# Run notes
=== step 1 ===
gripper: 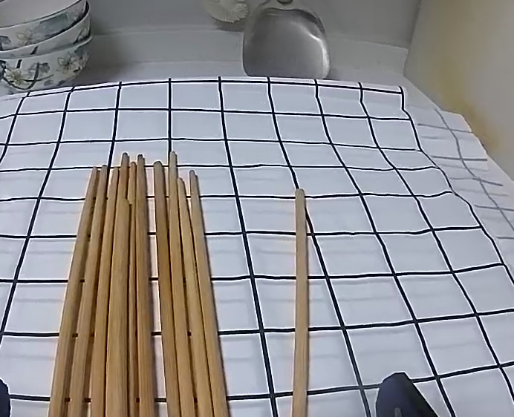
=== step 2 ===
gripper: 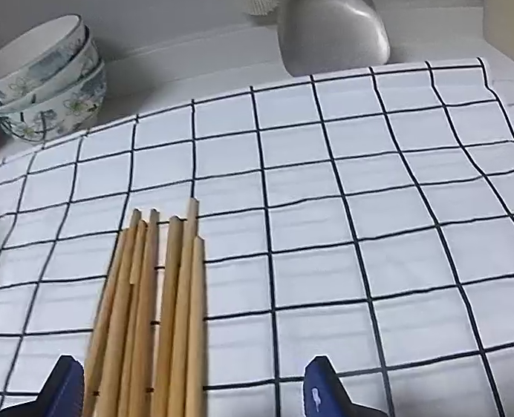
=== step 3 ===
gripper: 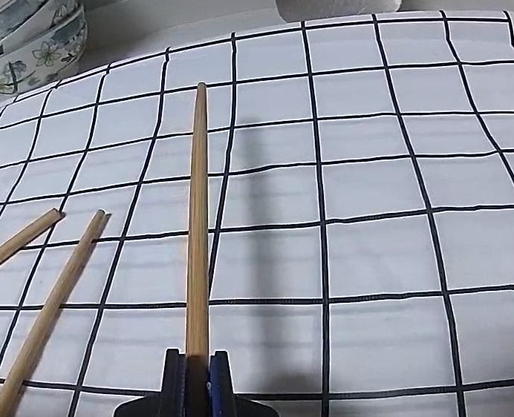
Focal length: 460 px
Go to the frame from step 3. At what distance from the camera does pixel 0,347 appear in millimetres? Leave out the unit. 178
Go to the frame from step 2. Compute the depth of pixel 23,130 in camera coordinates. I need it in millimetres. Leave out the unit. 356
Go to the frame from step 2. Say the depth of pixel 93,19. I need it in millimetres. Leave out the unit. 419
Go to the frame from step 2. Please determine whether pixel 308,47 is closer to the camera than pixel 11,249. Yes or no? no
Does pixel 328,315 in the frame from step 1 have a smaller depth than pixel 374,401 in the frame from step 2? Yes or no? no
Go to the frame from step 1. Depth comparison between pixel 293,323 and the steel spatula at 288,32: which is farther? steel spatula at 288,32
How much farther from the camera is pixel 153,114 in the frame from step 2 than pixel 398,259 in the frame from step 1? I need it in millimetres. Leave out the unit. 59
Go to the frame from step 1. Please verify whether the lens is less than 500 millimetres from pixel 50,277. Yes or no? yes
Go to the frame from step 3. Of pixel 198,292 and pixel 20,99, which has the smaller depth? pixel 198,292
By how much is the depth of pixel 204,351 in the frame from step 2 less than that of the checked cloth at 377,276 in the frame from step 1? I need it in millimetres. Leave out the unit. 77
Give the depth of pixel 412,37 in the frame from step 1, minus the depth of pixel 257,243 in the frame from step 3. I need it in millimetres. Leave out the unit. 372
